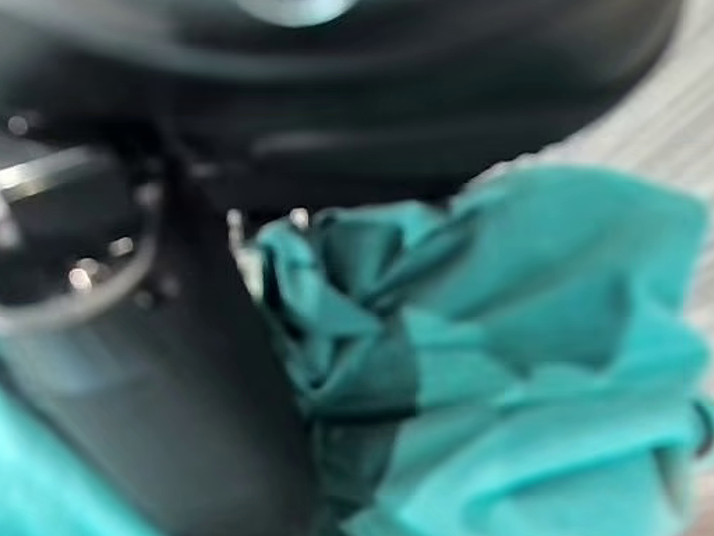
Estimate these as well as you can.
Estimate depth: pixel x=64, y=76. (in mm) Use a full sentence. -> Pixel x=64, y=76 has a depth from the camera of 55 mm.
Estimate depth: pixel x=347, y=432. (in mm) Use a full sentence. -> Pixel x=347, y=432 has a depth from the camera of 114 mm.
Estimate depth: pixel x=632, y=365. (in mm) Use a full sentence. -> Pixel x=632, y=365 has a depth from the camera of 119 mm.
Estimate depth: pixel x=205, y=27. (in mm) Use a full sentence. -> Pixel x=205, y=27 has a depth from the camera of 51 mm.
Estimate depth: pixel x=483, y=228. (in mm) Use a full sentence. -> Pixel x=483, y=228 has a depth from the camera of 126 mm.
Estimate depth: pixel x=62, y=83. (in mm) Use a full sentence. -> Pixel x=62, y=83 has a depth from the camera of 57 mm.
